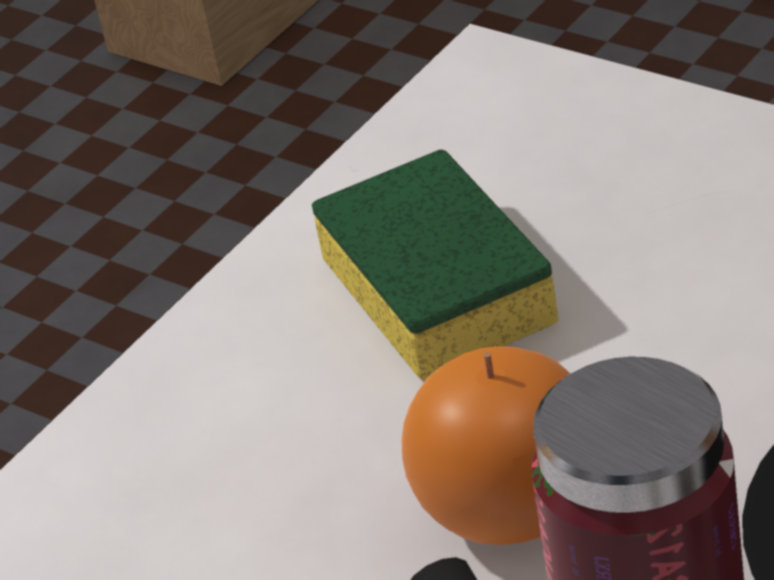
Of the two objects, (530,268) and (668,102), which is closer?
(530,268)

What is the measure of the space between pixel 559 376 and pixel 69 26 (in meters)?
2.084

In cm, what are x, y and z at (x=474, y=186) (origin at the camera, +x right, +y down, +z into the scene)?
(3.5, -4.2, 104.4)

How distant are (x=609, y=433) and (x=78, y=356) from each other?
1.740 metres

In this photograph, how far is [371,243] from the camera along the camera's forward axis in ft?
3.365

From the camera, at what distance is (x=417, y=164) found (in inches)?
41.77

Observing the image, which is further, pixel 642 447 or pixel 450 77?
pixel 450 77

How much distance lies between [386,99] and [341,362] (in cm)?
171.7

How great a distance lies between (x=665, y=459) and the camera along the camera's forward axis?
2.474 ft

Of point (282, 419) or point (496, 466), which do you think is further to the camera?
point (282, 419)

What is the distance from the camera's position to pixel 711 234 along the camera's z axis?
1.047 metres

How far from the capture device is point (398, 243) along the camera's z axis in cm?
102.3

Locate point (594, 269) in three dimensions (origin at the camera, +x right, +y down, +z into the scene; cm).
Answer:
(8.3, -0.8, 104.1)

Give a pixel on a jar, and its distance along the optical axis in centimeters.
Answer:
(636, 476), 75.1 centimeters

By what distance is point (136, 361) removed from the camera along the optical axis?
103.9 centimetres

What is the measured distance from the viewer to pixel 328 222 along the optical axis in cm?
104.0

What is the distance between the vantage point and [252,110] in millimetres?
2741

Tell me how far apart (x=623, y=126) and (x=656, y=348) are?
0.147 m
